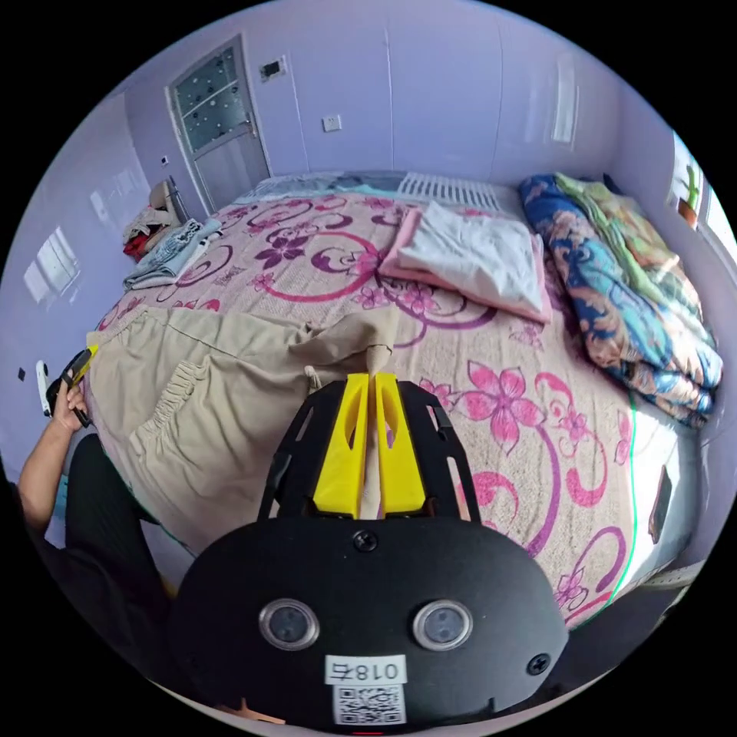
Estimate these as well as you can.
Q1. Which one's further back, the spot at (x=414, y=199) or the spot at (x=361, y=266)? Return JSON.
A1. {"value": "spot at (x=414, y=199)"}

Q2. Work out how much farther the spot at (x=266, y=229) lies from the camera than the spot at (x=469, y=392) does. (Unit: meters) Return JSON.
A2. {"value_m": 0.241}

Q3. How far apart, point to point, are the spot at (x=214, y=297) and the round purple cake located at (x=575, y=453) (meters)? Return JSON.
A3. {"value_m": null}

